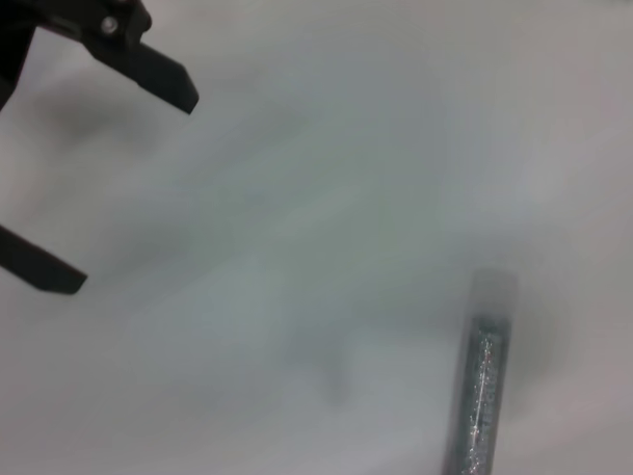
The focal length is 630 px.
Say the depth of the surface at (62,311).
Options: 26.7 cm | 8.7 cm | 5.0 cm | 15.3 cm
26.7 cm
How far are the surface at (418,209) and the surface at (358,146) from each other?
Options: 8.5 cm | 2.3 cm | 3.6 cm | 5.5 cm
3.6 cm
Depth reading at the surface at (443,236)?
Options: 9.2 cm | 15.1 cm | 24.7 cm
24.7 cm
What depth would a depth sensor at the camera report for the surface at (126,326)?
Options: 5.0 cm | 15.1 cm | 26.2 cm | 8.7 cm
26.2 cm
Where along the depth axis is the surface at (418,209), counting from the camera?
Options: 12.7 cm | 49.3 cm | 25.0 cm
25.0 cm
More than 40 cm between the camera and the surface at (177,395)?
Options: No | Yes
No
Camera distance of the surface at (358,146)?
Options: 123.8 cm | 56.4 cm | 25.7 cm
25.7 cm
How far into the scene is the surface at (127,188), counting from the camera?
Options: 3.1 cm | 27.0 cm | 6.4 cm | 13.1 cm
27.0 cm
